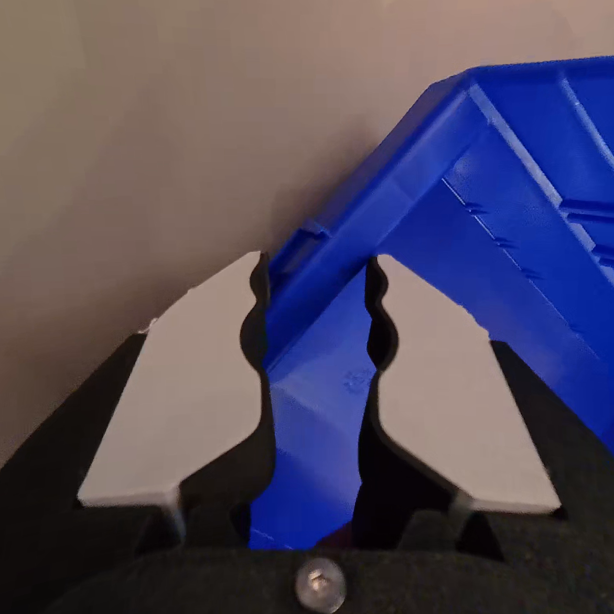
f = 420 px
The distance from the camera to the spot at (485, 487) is 6 centimetres.
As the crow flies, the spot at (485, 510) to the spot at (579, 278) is 15 centimetres.
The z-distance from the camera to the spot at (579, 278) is 17 centimetres.
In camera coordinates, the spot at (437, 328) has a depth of 9 centimetres.
